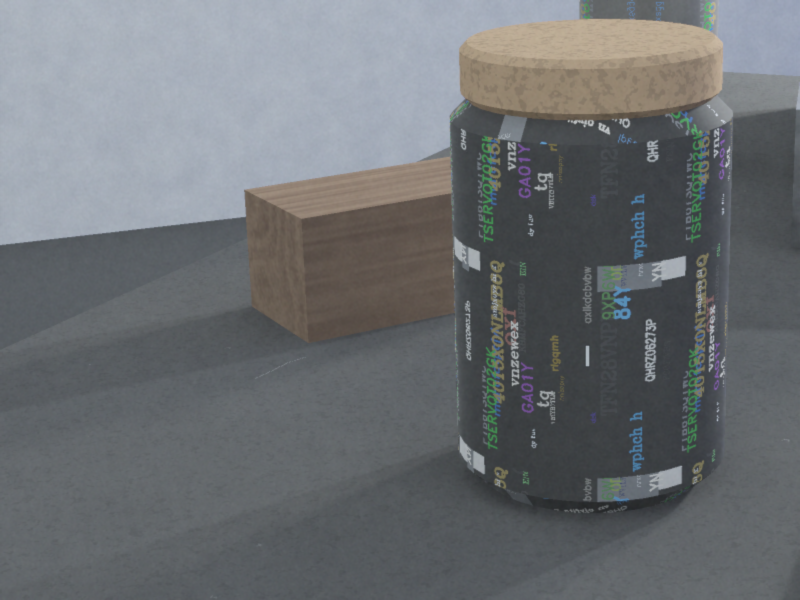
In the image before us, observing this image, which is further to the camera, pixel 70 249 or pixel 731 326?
pixel 70 249

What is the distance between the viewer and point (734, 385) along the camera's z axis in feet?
1.73

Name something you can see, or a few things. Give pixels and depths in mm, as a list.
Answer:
- block (353, 249): 578 mm

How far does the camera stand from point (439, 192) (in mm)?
592

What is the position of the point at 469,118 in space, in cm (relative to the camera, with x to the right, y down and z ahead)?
(1.8, -4.7, 42.8)

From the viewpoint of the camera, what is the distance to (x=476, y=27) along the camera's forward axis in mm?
4345

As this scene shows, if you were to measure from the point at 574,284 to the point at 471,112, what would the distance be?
0.05 m

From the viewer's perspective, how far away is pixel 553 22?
1.512 ft

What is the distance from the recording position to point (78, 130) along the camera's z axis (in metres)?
4.10

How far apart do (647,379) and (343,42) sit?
3.89 m

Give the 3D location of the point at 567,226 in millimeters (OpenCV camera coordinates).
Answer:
(41, -18, 412)

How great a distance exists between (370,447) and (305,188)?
0.477 ft

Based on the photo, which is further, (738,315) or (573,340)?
(738,315)

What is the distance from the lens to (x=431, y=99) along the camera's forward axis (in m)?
4.36

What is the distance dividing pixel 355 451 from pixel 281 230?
121 millimetres

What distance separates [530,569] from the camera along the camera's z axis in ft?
1.35

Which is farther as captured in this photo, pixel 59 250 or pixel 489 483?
pixel 59 250

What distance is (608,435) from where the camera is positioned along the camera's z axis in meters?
0.43
